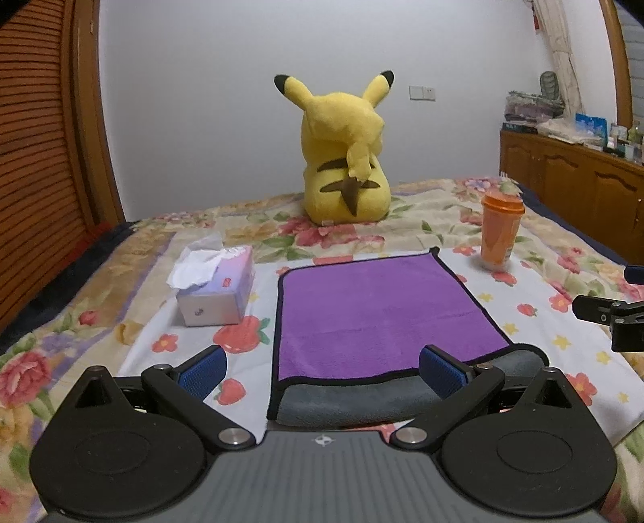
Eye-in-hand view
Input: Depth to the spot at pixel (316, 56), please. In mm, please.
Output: 1353 millimetres.
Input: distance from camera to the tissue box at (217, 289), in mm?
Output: 390 millimetres.
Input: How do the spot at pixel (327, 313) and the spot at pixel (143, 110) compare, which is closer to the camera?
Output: The spot at pixel (327, 313).
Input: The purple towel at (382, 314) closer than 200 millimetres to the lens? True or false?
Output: False.
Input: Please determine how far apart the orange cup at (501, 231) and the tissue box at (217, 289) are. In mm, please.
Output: 465 millimetres.
